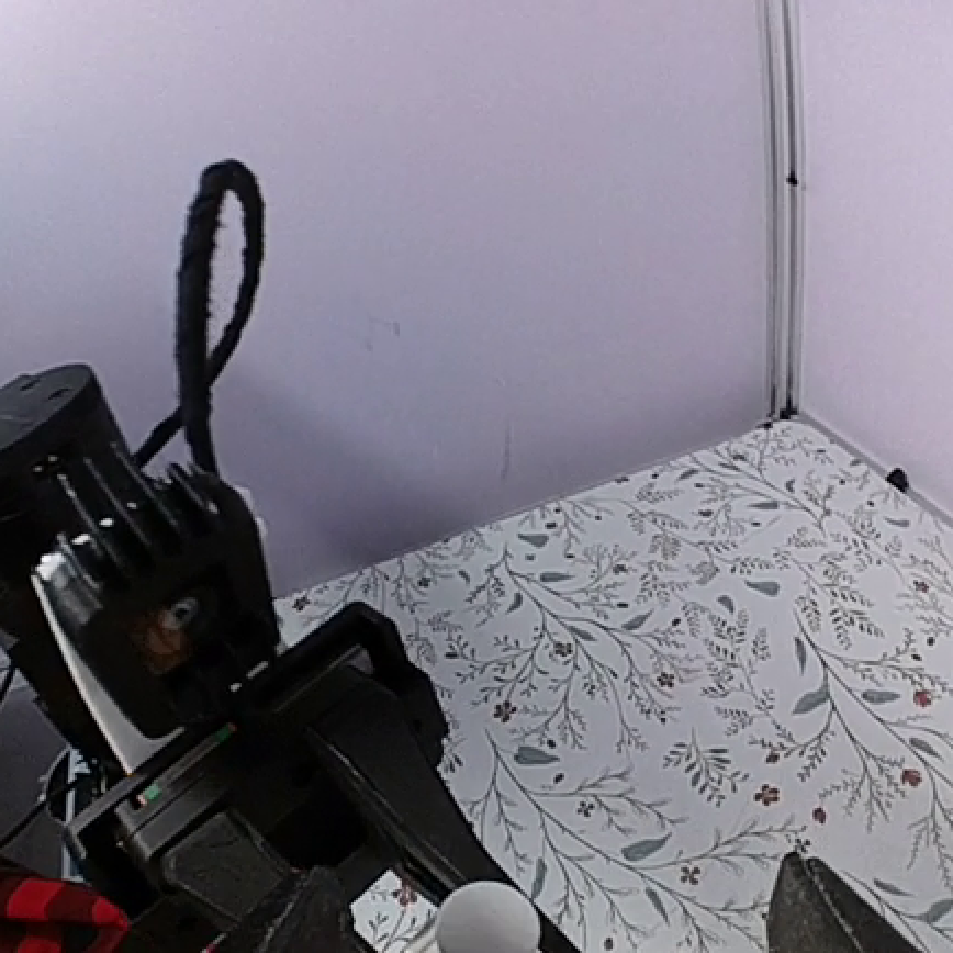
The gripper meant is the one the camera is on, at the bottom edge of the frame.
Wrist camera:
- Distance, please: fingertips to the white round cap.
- Approx. 1.3 cm
